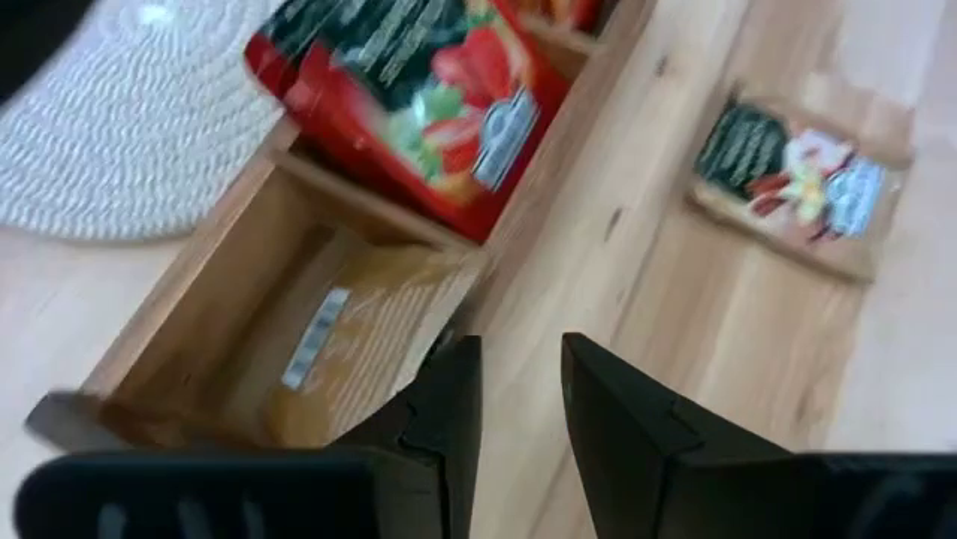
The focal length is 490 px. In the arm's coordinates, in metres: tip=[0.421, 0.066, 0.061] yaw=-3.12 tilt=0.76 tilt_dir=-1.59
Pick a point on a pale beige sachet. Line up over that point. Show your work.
Pale beige sachet: at (337, 337)
Spot straight below the gripper: (506, 400)
Gap right in the image ≈ -0.050 m
Gap up in the image ≈ 0.012 m
Image right, in the arm's axes = (cos(yaw), sin(yaw)) = (cos(-3.12), sin(-3.12)) = (-1.000, -0.022)
Image up, in the arm's axes = (-sin(yaw), cos(yaw)) = (0.022, -1.000)
Move = gap right · image right + gap up · image up = -0.050 · (-1.000, -0.022) + 0.012 · (0.022, -1.000) = (0.050, -0.011) m
Target = tip + move = (0.421, 0.066) + (0.050, -0.011) = (0.471, 0.055) m
Length of the move = √(0.050² + (-0.011)²) = 0.051 m
Lined up to begin with (within 0.02 m)? 0.051 ≥ 0.02, so no
